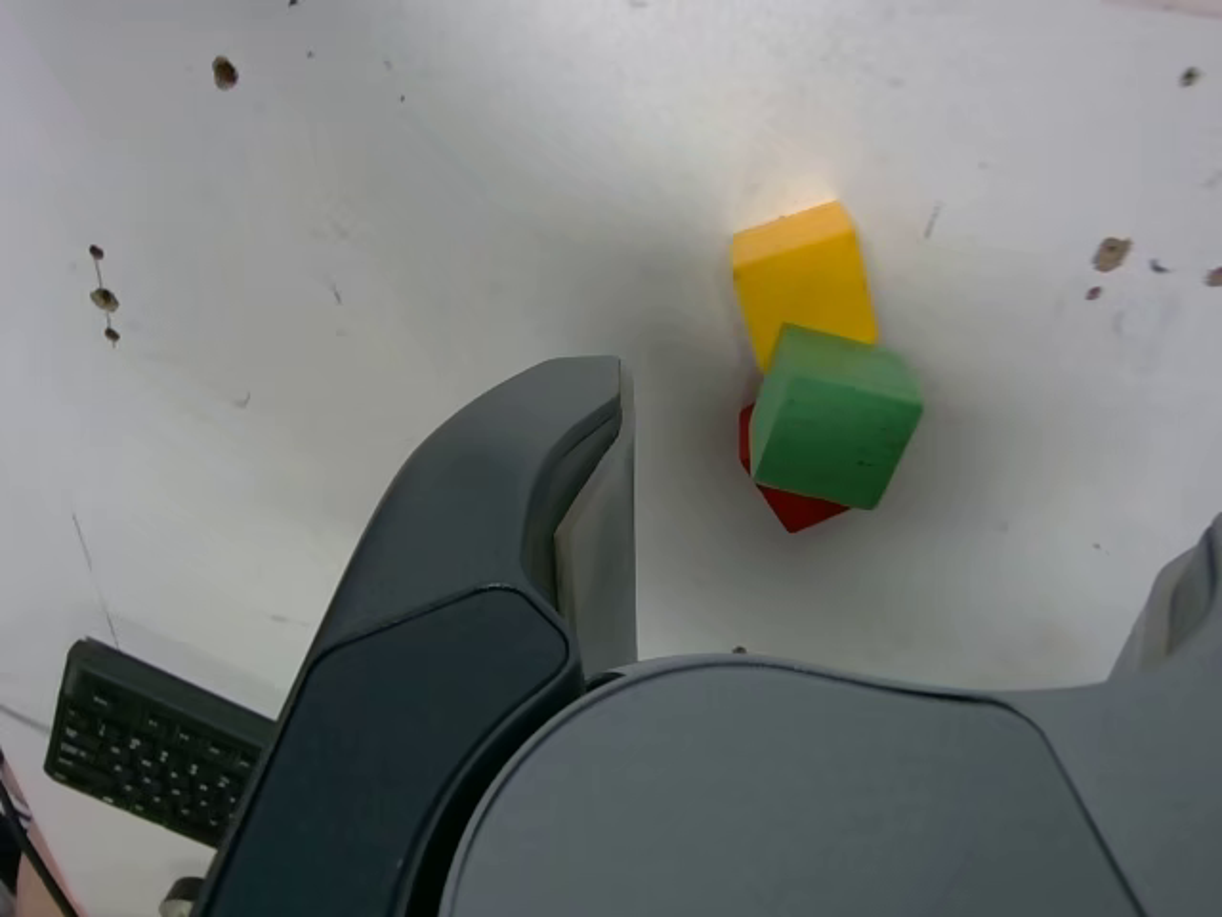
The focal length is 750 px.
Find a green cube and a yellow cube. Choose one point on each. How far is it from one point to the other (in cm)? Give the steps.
Green cube: at (837, 409), depth ≈ 22.2 cm
Yellow cube: at (799, 272), depth ≈ 24.2 cm
Offset in the image plane ≈ 4.6 cm
Depth offset = 24.2 - 22.2 = 2.0 cm
Straight-line distance = √(offset in the image plane² + depth offset²) = √(4.6² + 2.0²) = 5.0 cm
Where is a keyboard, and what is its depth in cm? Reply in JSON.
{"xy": [146, 744], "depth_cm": 45.7}
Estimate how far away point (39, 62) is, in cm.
26.7
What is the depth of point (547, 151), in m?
0.263
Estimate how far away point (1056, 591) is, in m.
0.330
